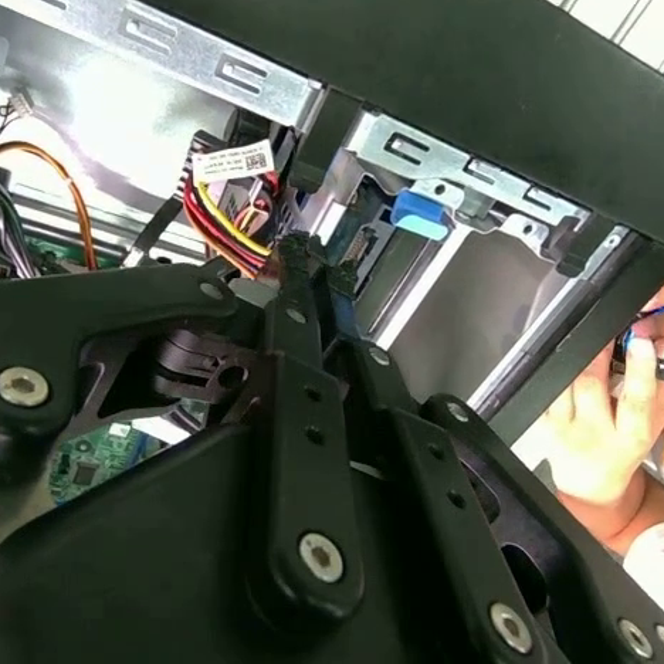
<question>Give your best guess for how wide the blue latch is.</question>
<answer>Something like 1.6 cm.</answer>
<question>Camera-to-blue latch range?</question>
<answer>Looks like 16.5 cm.</answer>
